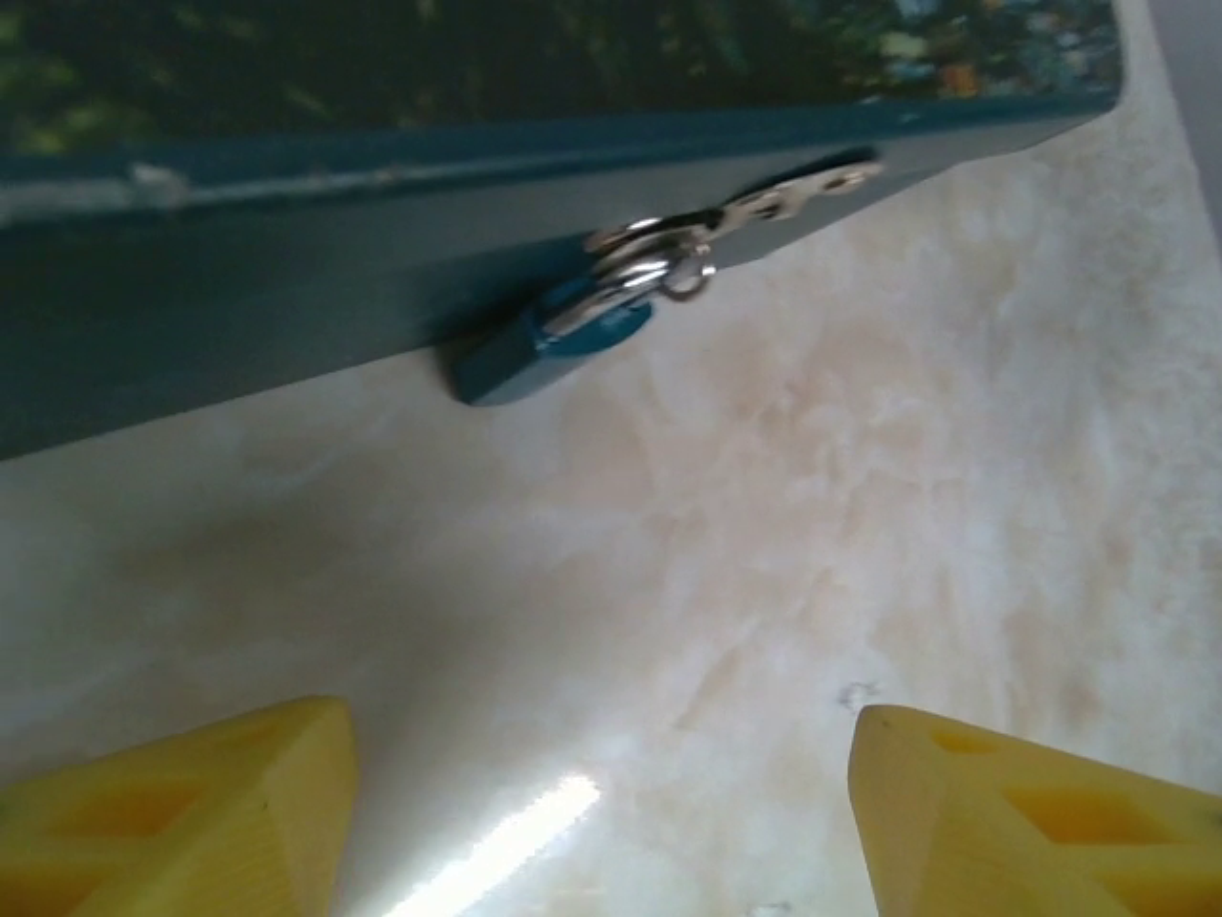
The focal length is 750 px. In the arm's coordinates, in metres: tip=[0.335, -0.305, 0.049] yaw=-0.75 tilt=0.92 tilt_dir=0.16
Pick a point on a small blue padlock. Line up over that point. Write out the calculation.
Small blue padlock: pixel (547, 348)
Spot straight below the gripper: (479, 718)
Gap right in the picture ≈ -0.009 m (measured in the arm's xy plane; from this camera angle, the point appears right of the landing spot)
Gap up in the picture ≈ 0.051 m
Picture right, in the arm's axes = (cos(yaw), sin(yaw)) = (cos(-0.75), sin(-0.75)) = (0.732, -0.682)
Picture up, in the arm's axes = (-sin(yaw), cos(yaw)) = (0.682, 0.732)
Move = gap right · picture right + gap up · picture up = -0.009 · (0.732, -0.682) + 0.051 · (0.682, 0.732) = (0.028, 0.043) m
Goal = tip + move = (0.335, -0.305) + (0.028, 0.043) = (0.363, -0.262) m
Length of the move = √(0.028² + 0.043²) = 0.051 m
Lined up before the move (within 0.02 m)? 0.051 ≥ 0.02, so no
